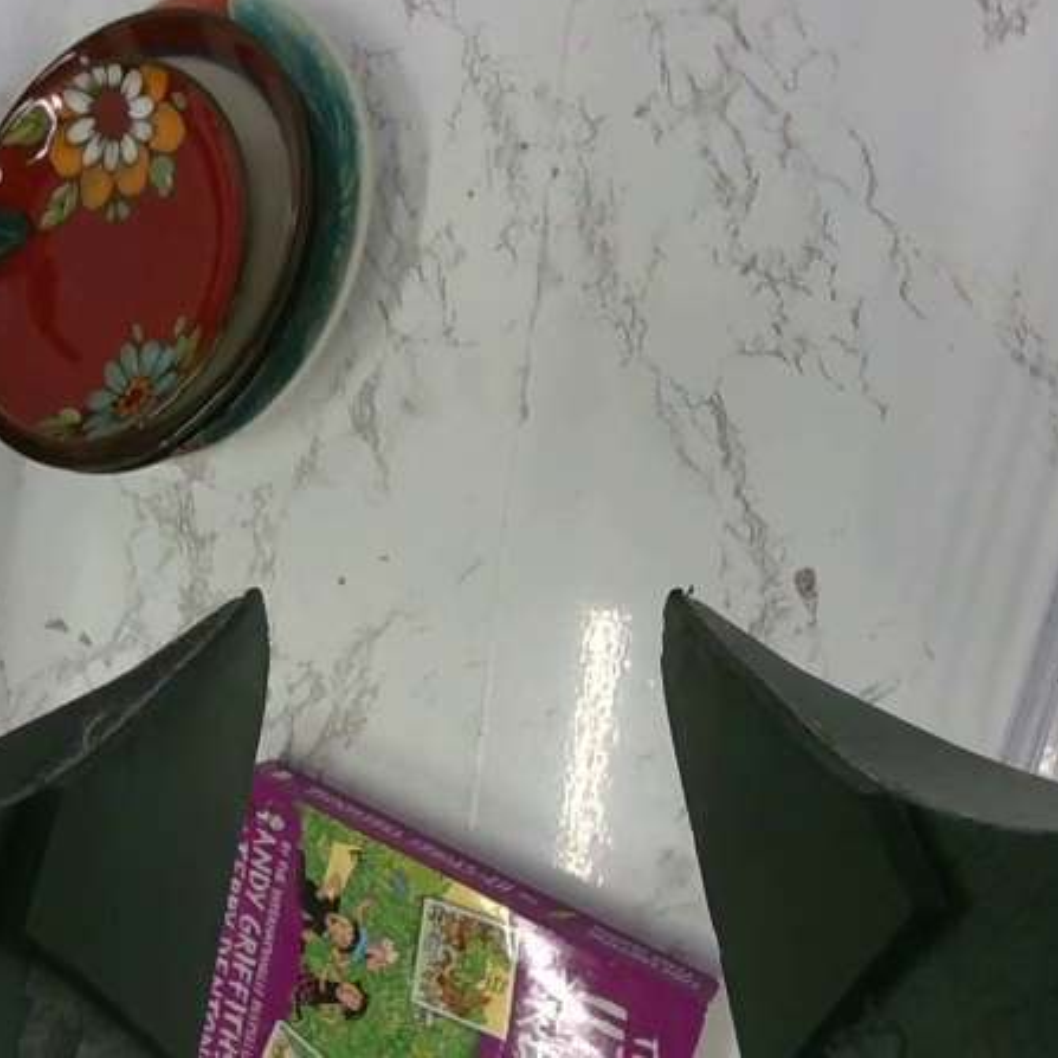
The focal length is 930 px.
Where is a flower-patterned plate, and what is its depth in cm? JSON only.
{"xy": [110, 337], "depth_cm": 38.5}
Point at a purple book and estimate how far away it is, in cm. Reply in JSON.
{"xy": [372, 945], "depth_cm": 34.1}
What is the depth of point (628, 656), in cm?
33.1
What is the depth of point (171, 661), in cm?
11.5
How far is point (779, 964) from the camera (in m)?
0.093
